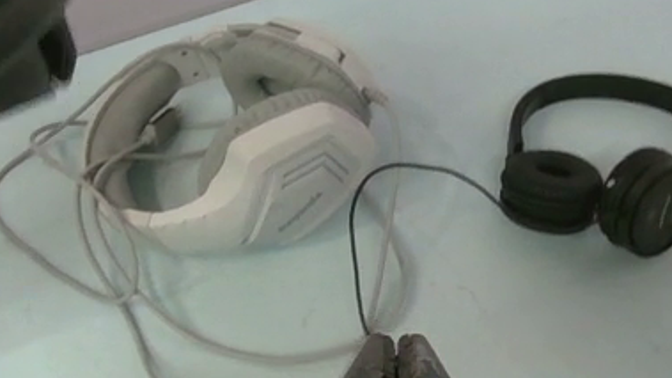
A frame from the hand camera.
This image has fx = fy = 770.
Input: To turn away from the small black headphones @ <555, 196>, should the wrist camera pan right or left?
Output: Left
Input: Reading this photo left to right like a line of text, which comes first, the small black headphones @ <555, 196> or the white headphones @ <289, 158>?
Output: The white headphones
